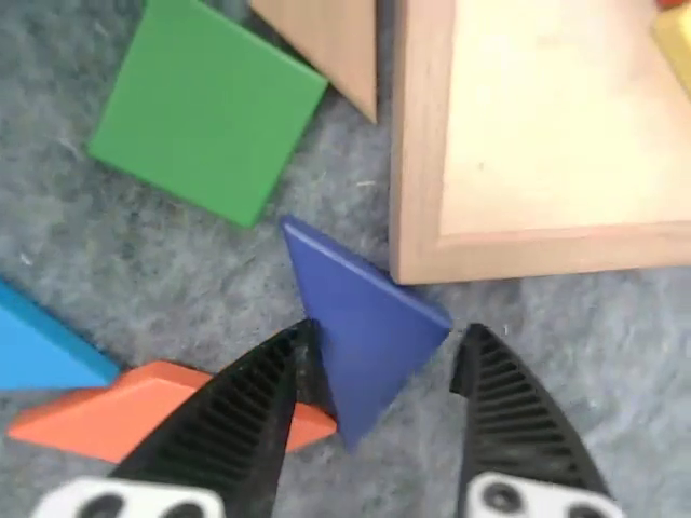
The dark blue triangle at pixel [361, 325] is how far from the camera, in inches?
Roughly 5 in from the viewpoint.
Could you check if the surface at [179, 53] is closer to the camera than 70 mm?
No
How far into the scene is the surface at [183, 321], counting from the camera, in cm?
Roughly 12 cm from the viewpoint.
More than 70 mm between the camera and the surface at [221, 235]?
Yes
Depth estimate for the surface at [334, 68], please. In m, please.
Maybe 0.10 m.
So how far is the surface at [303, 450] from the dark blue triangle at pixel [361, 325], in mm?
Best guess: 45 mm.
